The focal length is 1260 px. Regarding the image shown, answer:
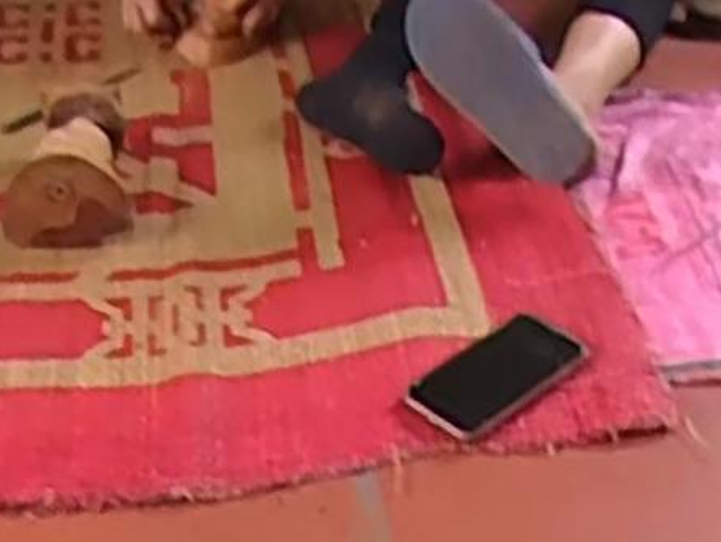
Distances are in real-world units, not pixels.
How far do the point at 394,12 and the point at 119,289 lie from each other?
1.203ft

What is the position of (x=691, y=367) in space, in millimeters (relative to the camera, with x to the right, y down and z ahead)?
(268, 78, 1019)

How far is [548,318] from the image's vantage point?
3.466ft

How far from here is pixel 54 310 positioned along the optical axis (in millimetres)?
1060

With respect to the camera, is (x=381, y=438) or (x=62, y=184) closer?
(x=381, y=438)

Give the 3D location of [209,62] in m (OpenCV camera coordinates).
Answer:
(-0.166, -0.230, 1.386)

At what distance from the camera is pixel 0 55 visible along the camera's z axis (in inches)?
55.82

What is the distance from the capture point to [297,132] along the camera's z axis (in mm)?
1321

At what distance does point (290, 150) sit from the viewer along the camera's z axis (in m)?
1.297

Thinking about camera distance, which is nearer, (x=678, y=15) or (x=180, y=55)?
(x=180, y=55)

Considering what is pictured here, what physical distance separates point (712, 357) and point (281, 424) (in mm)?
357

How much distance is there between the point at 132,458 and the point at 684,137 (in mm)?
681

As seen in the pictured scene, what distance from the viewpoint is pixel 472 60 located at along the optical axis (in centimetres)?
112.9

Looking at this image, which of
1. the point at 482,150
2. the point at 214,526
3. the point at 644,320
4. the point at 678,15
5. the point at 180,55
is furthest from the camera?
the point at 678,15

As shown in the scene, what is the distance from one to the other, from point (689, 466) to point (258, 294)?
0.387m

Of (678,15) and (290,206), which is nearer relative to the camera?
(290,206)

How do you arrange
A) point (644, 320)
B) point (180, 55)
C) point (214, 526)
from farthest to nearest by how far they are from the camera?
1. point (180, 55)
2. point (644, 320)
3. point (214, 526)

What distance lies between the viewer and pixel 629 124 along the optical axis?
128.8cm

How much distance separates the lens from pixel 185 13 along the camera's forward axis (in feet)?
4.624

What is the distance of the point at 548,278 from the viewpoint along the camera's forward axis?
110.7cm

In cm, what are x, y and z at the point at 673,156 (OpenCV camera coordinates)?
(31.4, -11.5, 126.4)

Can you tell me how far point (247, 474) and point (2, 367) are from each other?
23.4 centimetres

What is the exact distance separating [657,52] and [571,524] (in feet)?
2.312
